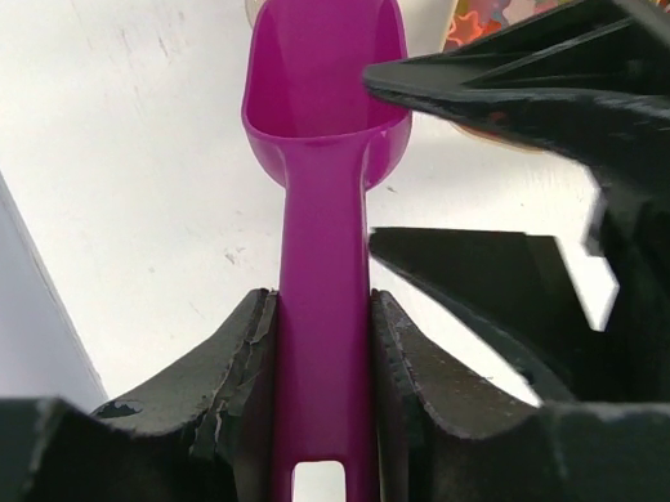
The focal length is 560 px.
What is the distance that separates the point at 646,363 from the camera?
15.9 cm

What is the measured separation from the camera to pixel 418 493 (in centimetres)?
6.5

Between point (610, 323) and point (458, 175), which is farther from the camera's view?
point (458, 175)

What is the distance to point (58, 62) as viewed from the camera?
40.7 centimetres

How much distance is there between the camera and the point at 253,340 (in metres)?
0.105

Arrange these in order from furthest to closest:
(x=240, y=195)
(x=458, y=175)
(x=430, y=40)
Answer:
(x=240, y=195)
(x=458, y=175)
(x=430, y=40)

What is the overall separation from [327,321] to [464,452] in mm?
84

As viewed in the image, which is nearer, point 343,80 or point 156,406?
point 156,406

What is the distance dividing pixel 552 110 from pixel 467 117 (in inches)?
1.02

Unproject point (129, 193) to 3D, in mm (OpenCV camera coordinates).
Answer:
(-160, -45, 433)

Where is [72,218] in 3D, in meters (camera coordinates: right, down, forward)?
(-0.212, -0.027, 0.450)

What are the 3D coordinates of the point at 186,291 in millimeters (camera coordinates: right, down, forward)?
(-121, 33, 454)

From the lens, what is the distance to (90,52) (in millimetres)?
400

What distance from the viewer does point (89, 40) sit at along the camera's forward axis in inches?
15.65

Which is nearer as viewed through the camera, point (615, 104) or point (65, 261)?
point (615, 104)

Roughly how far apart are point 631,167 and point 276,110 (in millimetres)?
117

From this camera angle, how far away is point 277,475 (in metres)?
0.108

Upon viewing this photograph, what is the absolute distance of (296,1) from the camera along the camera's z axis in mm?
209

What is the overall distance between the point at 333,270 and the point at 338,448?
0.043 metres

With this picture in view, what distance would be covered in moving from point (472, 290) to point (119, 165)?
1.051ft

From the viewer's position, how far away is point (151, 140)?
41.5 centimetres

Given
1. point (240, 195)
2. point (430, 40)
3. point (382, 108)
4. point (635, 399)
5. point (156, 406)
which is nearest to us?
point (156, 406)

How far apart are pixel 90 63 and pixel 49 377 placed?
0.273 metres
